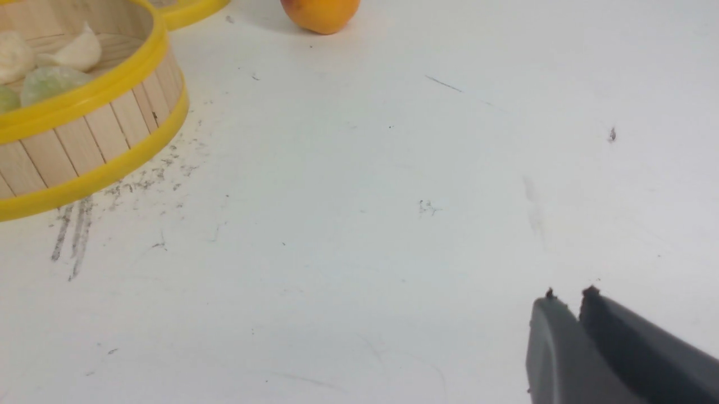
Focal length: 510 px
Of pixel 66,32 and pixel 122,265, pixel 122,265 is lower.
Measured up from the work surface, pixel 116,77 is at 6.3 cm.
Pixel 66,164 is 2.7 cm above the work surface.
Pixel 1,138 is 5.6 cm above the work surface.
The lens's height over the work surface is 21.9 cm.
